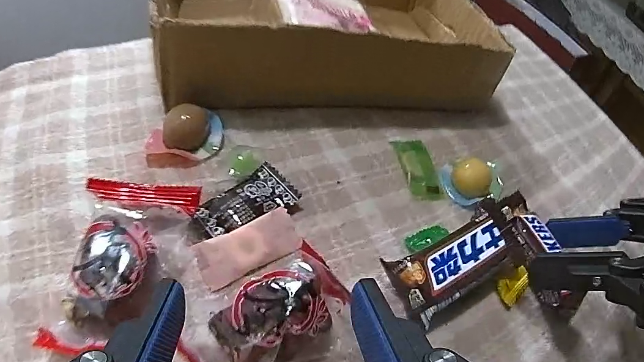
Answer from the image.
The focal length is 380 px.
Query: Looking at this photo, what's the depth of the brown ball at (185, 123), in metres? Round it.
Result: Its depth is about 0.20 m.
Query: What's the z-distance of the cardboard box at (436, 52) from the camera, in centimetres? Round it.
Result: 21 cm or so.
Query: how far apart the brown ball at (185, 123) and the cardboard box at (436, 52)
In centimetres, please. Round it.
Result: About 16 cm, straight-line.
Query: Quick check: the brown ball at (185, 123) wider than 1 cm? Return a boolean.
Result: true
